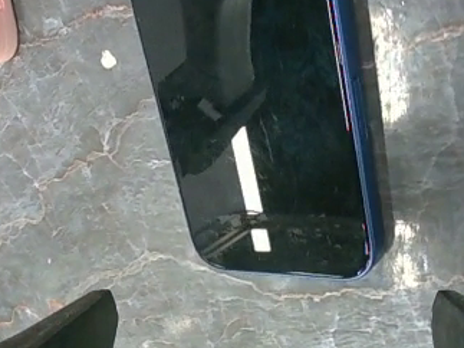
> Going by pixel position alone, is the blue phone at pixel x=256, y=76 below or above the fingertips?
above
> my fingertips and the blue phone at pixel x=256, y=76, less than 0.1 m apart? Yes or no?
yes
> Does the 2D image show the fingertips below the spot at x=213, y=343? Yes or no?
no
